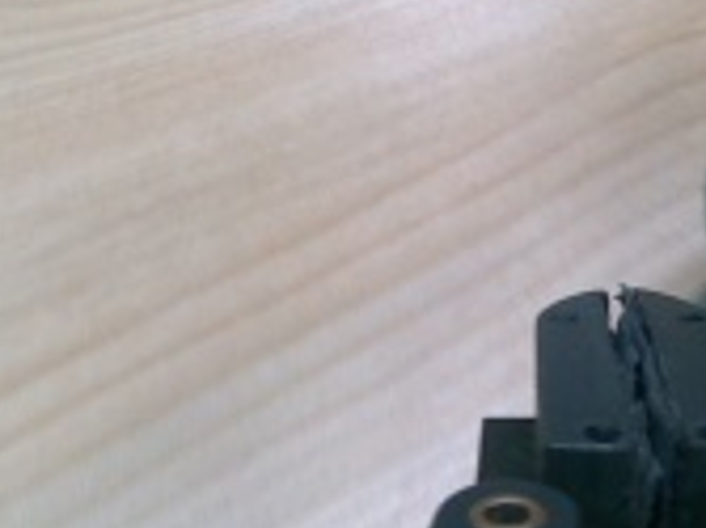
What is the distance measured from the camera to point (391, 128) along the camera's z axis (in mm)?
226

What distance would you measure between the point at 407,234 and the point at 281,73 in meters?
0.06

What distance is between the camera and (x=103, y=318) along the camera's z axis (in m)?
0.20

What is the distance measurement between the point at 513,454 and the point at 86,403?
125mm

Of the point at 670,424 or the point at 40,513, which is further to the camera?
the point at 40,513

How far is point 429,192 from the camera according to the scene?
0.21 m

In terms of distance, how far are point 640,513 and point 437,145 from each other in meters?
0.15

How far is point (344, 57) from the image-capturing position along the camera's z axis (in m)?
0.24

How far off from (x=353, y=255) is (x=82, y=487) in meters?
0.07

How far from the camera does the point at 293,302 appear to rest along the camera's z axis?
20.2cm

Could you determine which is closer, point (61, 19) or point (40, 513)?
point (40, 513)

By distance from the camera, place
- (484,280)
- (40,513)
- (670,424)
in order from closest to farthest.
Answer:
(670,424) → (40,513) → (484,280)

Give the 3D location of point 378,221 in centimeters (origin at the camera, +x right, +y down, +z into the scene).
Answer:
(0.7, -0.9, 21.2)

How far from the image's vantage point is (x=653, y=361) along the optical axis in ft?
0.29

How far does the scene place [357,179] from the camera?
0.717 feet

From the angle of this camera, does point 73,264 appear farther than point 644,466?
Yes

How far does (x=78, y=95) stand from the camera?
237 mm

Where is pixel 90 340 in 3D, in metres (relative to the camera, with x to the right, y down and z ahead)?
(-0.052, 0.016, 0.201)

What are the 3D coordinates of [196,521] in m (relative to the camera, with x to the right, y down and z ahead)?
(-0.028, 0.049, 0.178)

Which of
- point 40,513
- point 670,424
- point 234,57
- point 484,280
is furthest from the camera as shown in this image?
point 234,57

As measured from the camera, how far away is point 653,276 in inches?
7.85

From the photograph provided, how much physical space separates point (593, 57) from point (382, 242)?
79 millimetres

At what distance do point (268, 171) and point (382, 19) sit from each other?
0.06m
